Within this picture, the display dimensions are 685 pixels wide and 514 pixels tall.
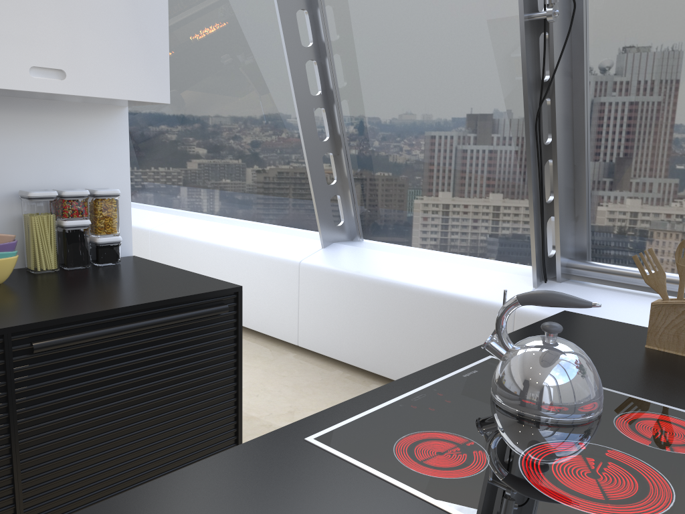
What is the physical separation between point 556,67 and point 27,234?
229 centimetres

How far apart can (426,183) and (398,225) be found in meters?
0.41

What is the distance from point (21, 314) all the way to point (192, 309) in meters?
0.52

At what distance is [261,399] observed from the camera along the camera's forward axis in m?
3.25

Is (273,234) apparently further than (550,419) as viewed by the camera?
Yes

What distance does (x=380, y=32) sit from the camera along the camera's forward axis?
3.42m

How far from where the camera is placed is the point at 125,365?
1884 mm

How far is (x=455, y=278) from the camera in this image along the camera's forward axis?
3.26m

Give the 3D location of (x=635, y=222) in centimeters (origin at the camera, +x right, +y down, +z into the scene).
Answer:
(141, -17, 285)

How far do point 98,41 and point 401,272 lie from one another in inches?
78.7

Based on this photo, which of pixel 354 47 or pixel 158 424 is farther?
pixel 354 47

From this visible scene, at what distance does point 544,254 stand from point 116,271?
2014 millimetres

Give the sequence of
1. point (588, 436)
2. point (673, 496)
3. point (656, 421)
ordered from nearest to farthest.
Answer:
point (673, 496) → point (588, 436) → point (656, 421)

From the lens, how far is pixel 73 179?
2.48 metres

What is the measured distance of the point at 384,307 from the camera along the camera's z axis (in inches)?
135

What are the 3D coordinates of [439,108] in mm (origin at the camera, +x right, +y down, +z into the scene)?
(550, -837, 3350)

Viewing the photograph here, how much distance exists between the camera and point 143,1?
7.35ft

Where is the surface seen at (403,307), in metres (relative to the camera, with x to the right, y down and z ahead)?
(0.34, 0.28, 3.34)

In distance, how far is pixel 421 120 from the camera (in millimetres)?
3463

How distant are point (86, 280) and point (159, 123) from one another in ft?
11.8

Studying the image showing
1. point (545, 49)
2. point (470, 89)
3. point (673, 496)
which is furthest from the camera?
point (470, 89)

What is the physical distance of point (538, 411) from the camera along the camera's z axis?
113cm

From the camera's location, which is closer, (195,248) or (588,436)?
(588,436)
